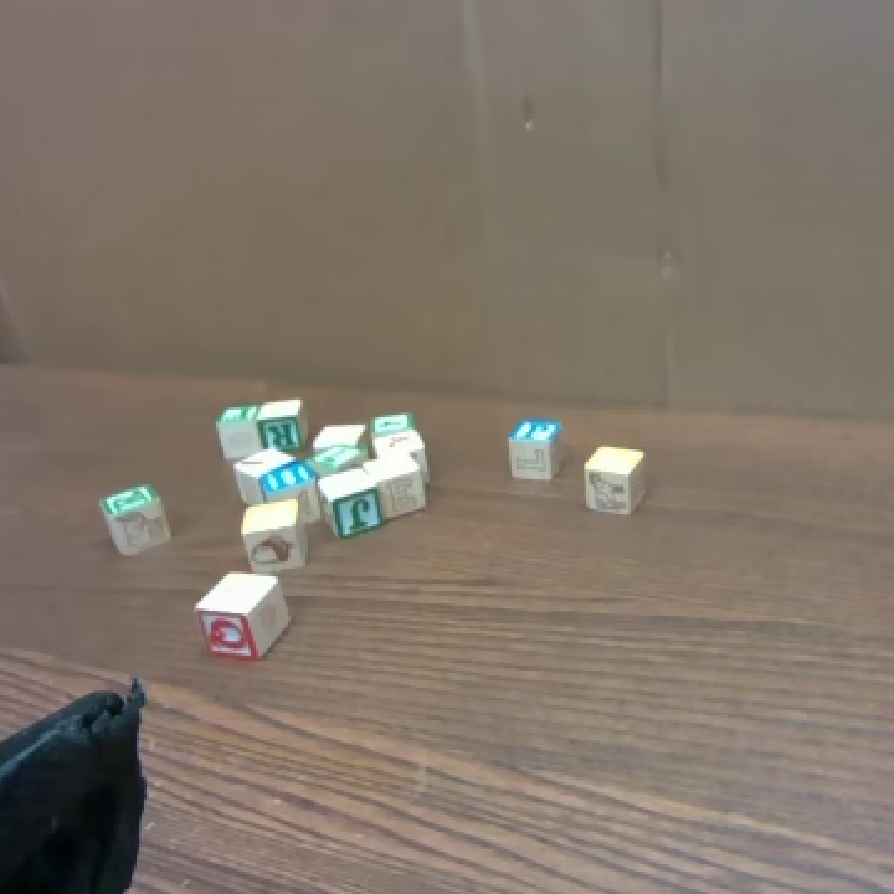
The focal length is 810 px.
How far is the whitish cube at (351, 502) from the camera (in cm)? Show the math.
True size ≈ 3.7 cm
Endpoints: (344, 474), (359, 531)
Size in the image = √((359 − 344)² + (531 − 474)²) = 59 px
Depth = focal length × true size / size in the image = 810 × 3.7 / 59 = 50.8 cm
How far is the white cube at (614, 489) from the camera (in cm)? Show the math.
True size ≈ 4.0 cm
Endpoints: (614, 448), (614, 512)
Size in the image = 512 − 448 = 64 px
Depth = focal length × true size / size in the image = 810 × 4.0 / 64 = 50.6 cm
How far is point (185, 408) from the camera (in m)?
0.730
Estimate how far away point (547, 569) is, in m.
0.454
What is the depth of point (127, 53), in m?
0.702
